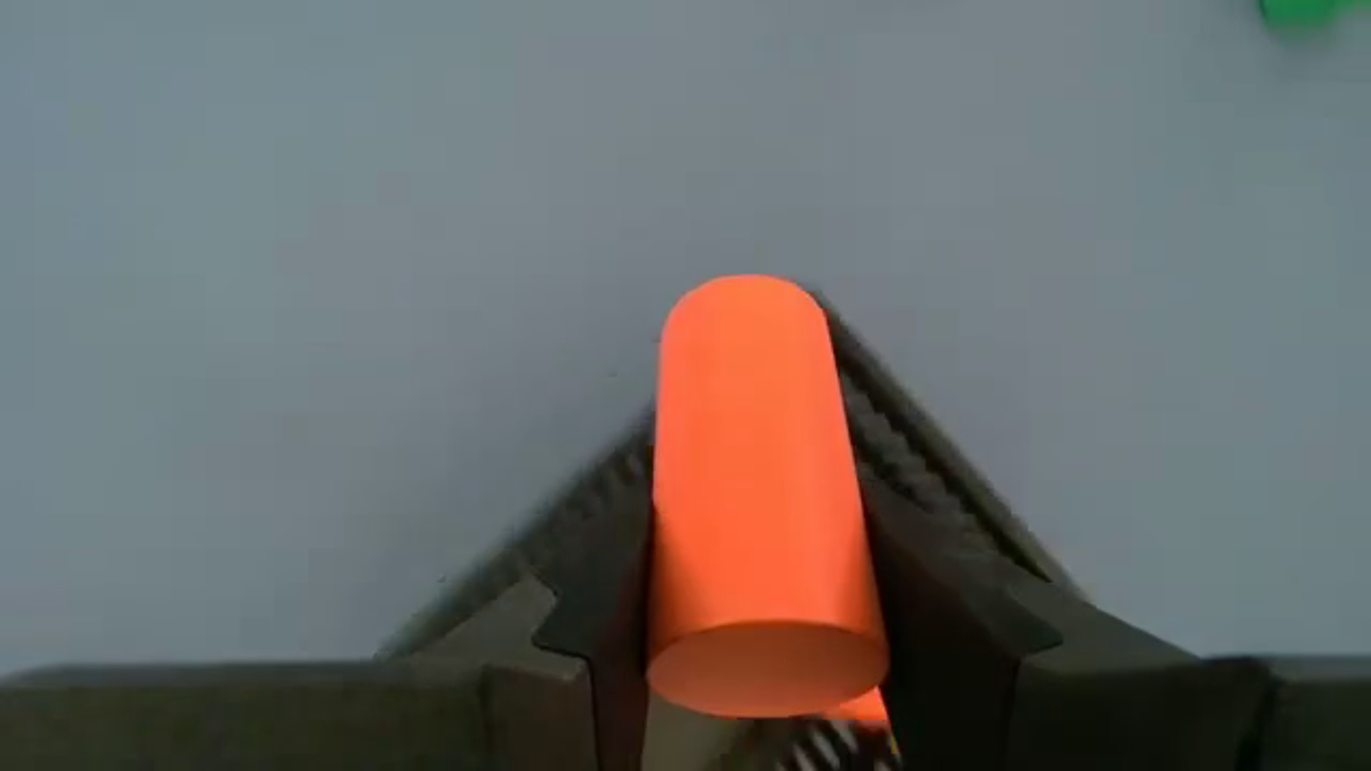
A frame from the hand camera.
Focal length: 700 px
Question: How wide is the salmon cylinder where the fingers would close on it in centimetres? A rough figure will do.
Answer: ~3 centimetres

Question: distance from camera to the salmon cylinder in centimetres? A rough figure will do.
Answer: ~9 centimetres

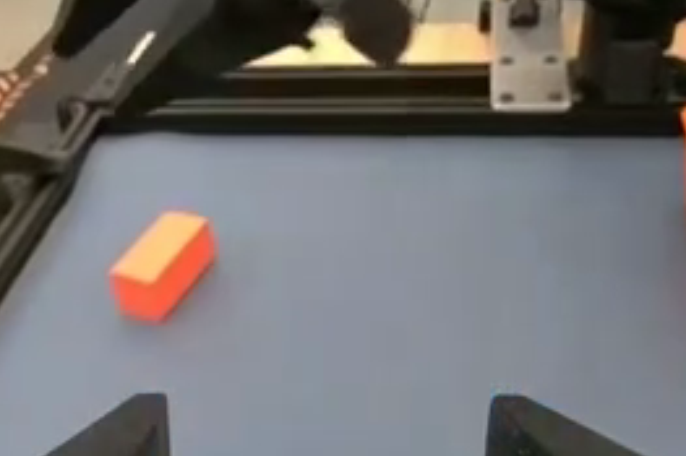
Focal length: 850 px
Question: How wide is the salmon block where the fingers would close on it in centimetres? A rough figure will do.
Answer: ~4 centimetres

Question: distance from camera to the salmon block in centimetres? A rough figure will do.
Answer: ~46 centimetres

